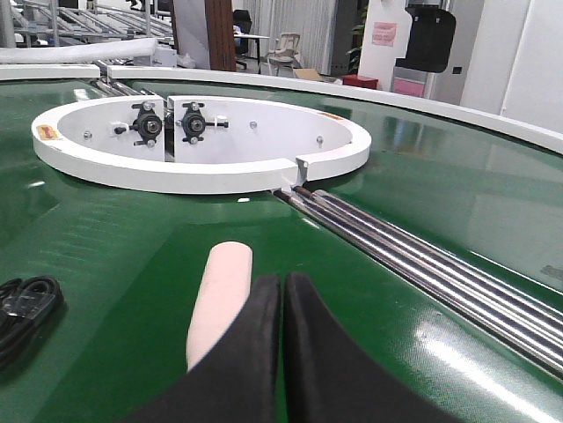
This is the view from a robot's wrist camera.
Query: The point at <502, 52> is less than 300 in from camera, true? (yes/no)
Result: Yes.
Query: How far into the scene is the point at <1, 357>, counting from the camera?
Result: 305 mm.
